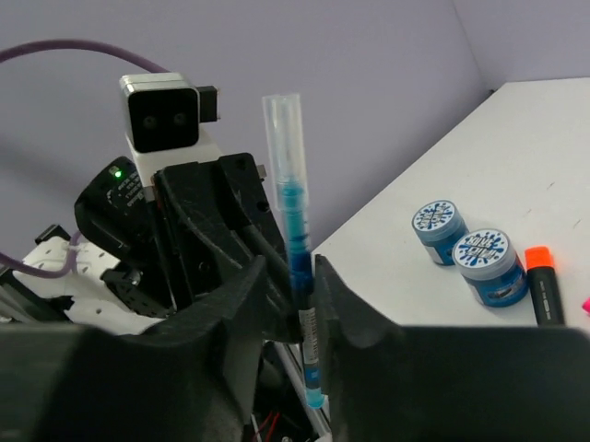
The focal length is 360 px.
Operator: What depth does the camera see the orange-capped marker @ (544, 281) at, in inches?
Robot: Relative to the camera, the orange-capped marker @ (544, 281) sits at a depth of 15.5 inches.
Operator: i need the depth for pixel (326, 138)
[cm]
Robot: The z-distance from the camera to pixel (326, 138) is 75.0 centimetres.
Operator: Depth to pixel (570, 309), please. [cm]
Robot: From where the picture was taken, pixel (570, 309) is about 37.0 centimetres away.
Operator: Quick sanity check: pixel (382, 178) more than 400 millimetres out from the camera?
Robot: Yes.
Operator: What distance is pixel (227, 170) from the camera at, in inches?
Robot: Relative to the camera, pixel (227, 170) sits at a depth of 8.5 inches.
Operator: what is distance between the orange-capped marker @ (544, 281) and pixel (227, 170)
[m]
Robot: The distance from the orange-capped marker @ (544, 281) to pixel (227, 170) is 0.370 metres.
